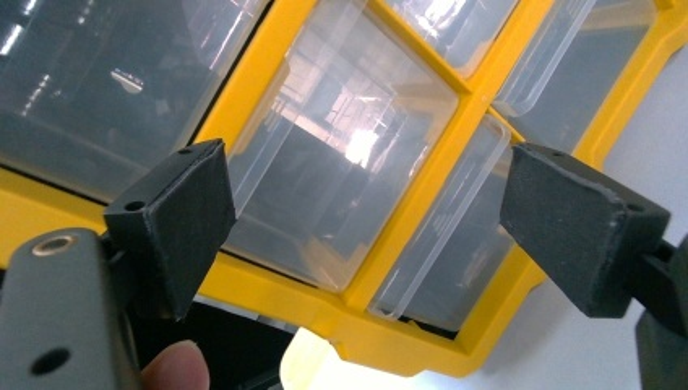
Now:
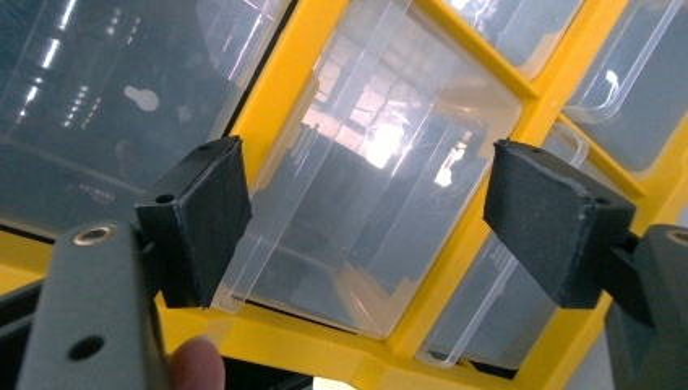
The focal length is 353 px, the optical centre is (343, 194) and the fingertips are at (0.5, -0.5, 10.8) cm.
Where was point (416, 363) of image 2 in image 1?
[367, 314]
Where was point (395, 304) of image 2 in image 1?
[349, 265]
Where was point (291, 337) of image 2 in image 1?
[259, 283]
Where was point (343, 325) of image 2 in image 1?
[305, 278]
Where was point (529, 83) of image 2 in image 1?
[465, 81]
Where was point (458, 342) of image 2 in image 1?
[401, 299]
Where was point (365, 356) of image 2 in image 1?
[323, 304]
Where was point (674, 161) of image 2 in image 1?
[585, 153]
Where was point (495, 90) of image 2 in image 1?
[438, 86]
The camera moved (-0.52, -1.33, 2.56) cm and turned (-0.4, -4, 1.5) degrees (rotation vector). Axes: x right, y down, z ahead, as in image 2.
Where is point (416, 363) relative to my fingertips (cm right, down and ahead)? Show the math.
Same point in image 1: (367, 314)
Lens distortion: small
With the camera's turn undone = (367, 314) rotated by (0.4, 4, -1.5) degrees = (395, 311)
Parallax in y = 311 - 363 = -52 px
Pixels from centre = 311 - 194 = 117 px
Depth = (focal length × move down - pixels from centre × move ahead) / parallax = (353 × (-1.33) - 117 × 2.56) / (-52) = (-469.49 - 299.52) / (-52) = -769.01 / (-52) = 14.8 cm
Right of the camera = (x - centre x) × depth / focal length = (416 - 343) × 14.8 / 353 = 3.1 cm
Down from the camera = (y - centre y) × depth / focal length = (363 - 194) × 14.8 / 353 = 7.1 cm
Offset = (right, down, depth) - fingertips = (3.1, 7.1, 14.8) - (0.5, -0.5, 10.8) = (2.6, 7.6, 4.0) cm
Between the fingers? no
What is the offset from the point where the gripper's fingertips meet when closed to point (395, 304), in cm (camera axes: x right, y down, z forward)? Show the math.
Same point in image 1: (349, 265)
Lens distortion: small
With the camera's turn undone = (349, 265) rotated by (0.4, 4, -1.5) degrees = (376, 262)
Parallax in y = 262 - 304 = -42 px
Pixels from centre = 262 - 194 = 68 px
Depth = (focal length × move down - pixels from centre × move ahead) / parallax = (353 × (-1.33) - 68 × 2.56) / (-42) = (-469.49 - 174.08) / (-42) = -643.57 / (-42) = 15.3 cm
Right of the camera = (x - centre x) × depth / focal length = (395 - 343) × 15.3 / 353 = 2.3 cm
Down from the camera = (y - centre y) × depth / focal length = (304 - 194) × 15.3 / 353 = 4.8 cm
Offset = (right, down, depth) - fingertips = (2.3, 4.8, 15.3) - (0.5, -0.5, 10.8) = (1.8, 5.3, 4.5) cm
Between the fingers? no
